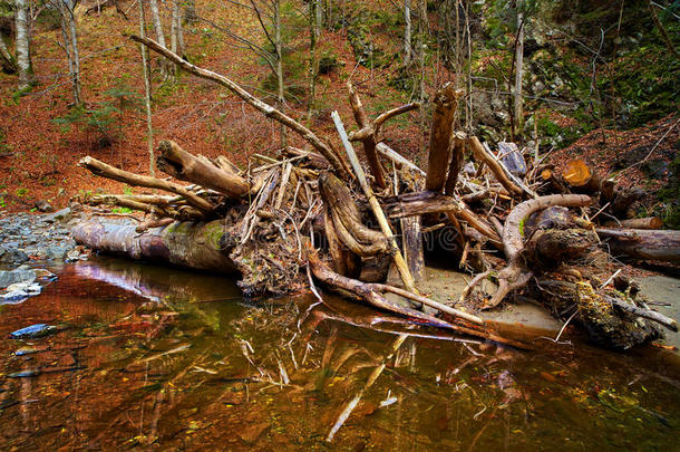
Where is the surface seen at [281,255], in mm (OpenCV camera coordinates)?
(-843, 418, 4602)

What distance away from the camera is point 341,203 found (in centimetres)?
441

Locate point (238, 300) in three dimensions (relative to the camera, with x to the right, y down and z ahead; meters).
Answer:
(-1.32, 0.97, 4.14)

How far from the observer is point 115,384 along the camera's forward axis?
6.66 ft

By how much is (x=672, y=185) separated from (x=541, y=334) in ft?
20.4

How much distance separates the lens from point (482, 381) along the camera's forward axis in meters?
2.23

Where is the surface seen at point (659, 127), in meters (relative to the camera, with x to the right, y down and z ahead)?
(8.85, -2.72, 8.84)

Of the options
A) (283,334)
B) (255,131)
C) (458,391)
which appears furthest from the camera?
(255,131)

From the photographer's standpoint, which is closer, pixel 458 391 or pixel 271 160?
pixel 458 391

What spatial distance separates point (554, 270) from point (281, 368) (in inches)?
127

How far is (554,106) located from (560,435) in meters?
13.5

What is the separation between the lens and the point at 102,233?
6.80m

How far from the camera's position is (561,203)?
193 inches

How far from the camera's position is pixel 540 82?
12164 mm

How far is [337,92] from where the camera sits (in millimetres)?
15445

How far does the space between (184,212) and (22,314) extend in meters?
2.30

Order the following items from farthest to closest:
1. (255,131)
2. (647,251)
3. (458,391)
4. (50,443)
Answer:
(255,131)
(647,251)
(458,391)
(50,443)

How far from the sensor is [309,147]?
1141 cm

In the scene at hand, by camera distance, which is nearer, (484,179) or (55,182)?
(484,179)

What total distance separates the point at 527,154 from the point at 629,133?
3.96m

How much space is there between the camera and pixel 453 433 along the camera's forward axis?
169 centimetres

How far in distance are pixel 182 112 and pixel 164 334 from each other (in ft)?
47.3

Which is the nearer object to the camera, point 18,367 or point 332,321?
point 18,367
